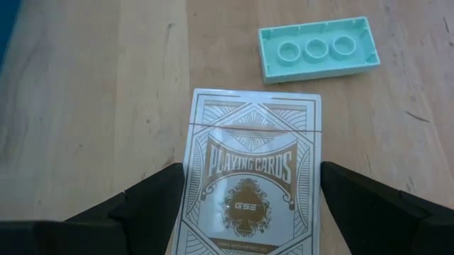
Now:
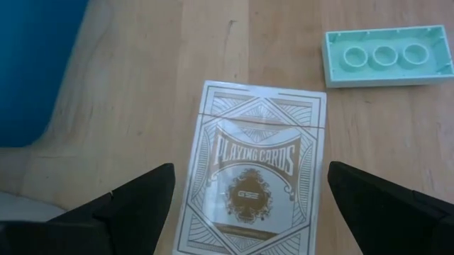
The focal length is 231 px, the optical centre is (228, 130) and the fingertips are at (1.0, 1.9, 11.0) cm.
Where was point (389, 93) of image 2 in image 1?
[325, 84]
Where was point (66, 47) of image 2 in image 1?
out of view
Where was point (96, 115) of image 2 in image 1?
[31, 130]
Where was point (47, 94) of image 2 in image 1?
out of view
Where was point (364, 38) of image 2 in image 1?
[296, 33]
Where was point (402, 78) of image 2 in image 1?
[334, 69]
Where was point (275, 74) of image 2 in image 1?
[215, 75]
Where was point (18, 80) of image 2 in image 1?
out of view
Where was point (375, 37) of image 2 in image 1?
[307, 31]
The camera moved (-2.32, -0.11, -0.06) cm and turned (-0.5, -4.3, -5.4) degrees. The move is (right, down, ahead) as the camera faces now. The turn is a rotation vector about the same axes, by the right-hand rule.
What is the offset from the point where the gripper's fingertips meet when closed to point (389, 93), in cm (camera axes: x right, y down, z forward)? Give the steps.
Match in image 1: (325, 84)
Lens distortion: small
With the camera's turn undone = (325, 84) rotated by (0.5, 4.3, 5.4) degrees = (350, 91)
Parallax in x = 350 - 389 = -39 px
Pixels from centre = 350 - 228 = 122 px
Depth = (focal length * move right - pixels from centre * move ahead) / parallax = (231 * (-2.32) - 122 * (-0.06)) / (-39) = (-535.92 - (-7.32)) / (-39) = -528.6 / (-39) = 13.6 cm
Right of the camera = (x - centre x) * depth / focal length = (389 - 228) * 13.6 / 231 = 9.5 cm
Down from the camera = (y - centre y) * depth / focal length = (93 - 130) * 13.6 / 231 = -2.2 cm
From the fingertips = (right, down, depth) - fingertips = (9.5, -2.2, 13.6) - (1.0, 1.9, 11.0) = (8.5, -4.1, 2.6) cm
If I closed now, would that point be between the fingertips? no
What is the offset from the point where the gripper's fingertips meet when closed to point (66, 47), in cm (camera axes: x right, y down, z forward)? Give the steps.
Match in image 1: out of view, so can't triangulate
Depth by eye: about 15.5 cm
Right of the camera: about -11.1 cm
Down from the camera: about -5.6 cm
From the fingertips = (right, down, depth) - fingertips = (-11.1, -5.6, 15.5) - (1.0, 1.9, 11.0) = (-12.1, -7.5, 4.5) cm
If I closed now, would that point be between the fingertips? no
